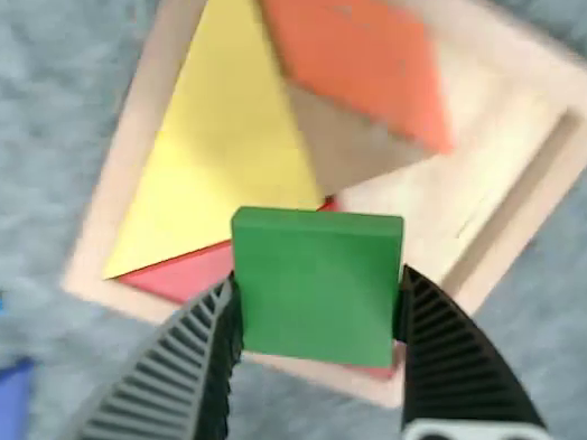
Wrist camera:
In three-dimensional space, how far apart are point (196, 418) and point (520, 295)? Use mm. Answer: ~113 mm
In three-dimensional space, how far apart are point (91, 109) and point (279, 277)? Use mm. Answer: ~79 mm
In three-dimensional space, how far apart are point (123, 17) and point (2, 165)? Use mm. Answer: ~64 mm
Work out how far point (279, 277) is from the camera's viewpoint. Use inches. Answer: ~4.4 in
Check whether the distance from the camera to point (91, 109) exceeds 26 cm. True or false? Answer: false
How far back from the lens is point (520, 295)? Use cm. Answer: ~15.7 cm
